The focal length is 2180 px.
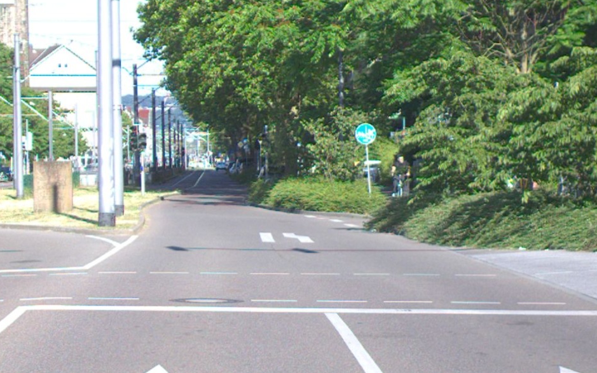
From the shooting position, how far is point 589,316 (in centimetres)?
2121

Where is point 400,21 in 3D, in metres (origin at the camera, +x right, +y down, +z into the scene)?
(3.12, -5.00, 66.61)

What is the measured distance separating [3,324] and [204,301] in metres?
3.33

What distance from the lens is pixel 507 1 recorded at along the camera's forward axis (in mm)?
68396

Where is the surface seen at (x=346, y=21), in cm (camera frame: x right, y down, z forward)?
(150, -516, 6876)

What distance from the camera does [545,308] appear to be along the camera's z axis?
22.2 m

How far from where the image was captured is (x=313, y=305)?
2212cm

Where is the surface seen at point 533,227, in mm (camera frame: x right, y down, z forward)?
(4048, 699, 37762)

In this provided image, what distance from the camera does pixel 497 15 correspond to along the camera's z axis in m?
70.3

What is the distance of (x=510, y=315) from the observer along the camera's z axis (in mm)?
21100

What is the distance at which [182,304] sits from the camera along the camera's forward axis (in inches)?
862

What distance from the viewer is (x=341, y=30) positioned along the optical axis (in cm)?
6881

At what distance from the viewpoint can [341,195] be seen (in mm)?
64732

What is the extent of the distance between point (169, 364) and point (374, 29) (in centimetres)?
5463
